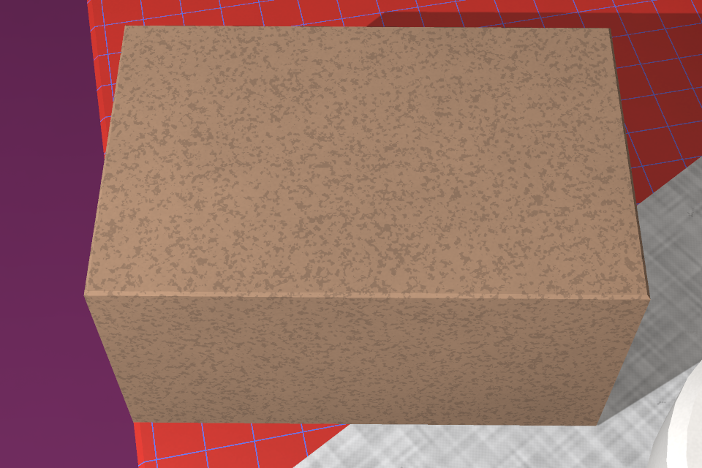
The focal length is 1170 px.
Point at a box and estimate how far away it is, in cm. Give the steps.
Pixel: (367, 226)
Endpoints: (94, 223), (639, 227)
Size in pixels = sqrt((639 - 94)^2 + (227 - 223)^2) = 545 px
Physical size ≈ 13.3 cm
Depth = focal length * physical size / size in pixels = 1170 * 13.3 / 545 = 28.6 cm
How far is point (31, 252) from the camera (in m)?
1.104
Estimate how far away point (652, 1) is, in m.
0.429
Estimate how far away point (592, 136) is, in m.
0.300
